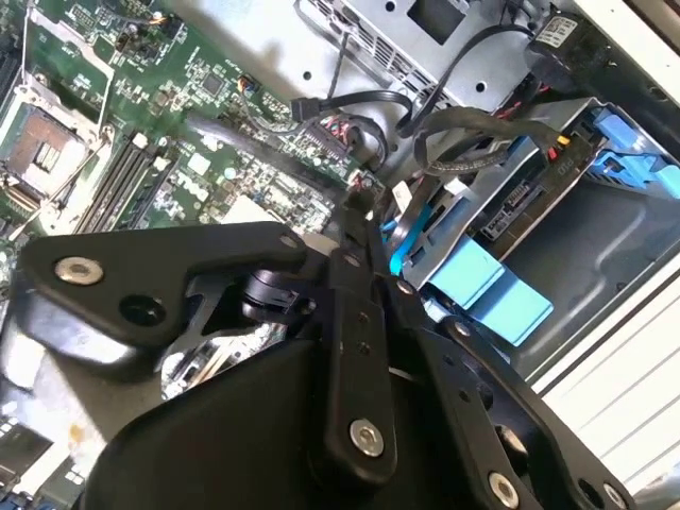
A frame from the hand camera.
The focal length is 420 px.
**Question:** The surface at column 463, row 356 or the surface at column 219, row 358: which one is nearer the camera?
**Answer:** the surface at column 463, row 356

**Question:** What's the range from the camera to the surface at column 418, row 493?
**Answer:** about 6.5 centimetres

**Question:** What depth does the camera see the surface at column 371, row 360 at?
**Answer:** about 8.1 centimetres

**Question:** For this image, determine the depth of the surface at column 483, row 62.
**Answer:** about 21.2 centimetres

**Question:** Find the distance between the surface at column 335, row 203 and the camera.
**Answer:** about 31.5 centimetres

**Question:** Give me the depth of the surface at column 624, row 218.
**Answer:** about 21.6 centimetres

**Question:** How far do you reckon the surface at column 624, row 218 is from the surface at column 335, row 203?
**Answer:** about 18.1 centimetres

